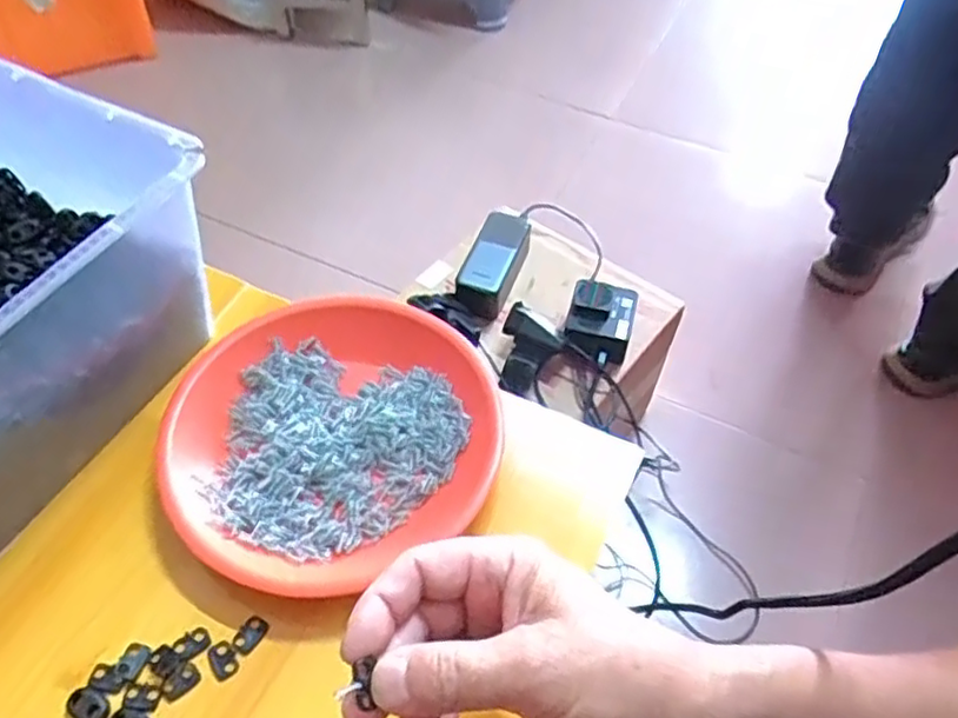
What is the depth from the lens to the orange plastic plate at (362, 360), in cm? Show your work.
Edge pixels: (156, 446), (502, 446)
True size parallel to the image plane ≈ 20.7 cm
Size in pixels = 502 − 156 = 346 px
Focal length ≈ 740 px
Depth = focal length × true size ÷ size in pixels = 740 × 20.7 ÷ 346 = 44.3 cm
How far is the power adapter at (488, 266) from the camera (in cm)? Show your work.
Edge pixels: (518, 215), (471, 313)
True size parallel to the image plane ≈ 12.7 cm
Size in pixels = √((518 − 471)² + (313 − 215)²) = 109 px
Depth = focal length × true size ÷ size in pixels = 740 × 12.7 ÷ 109 = 86.2 cm
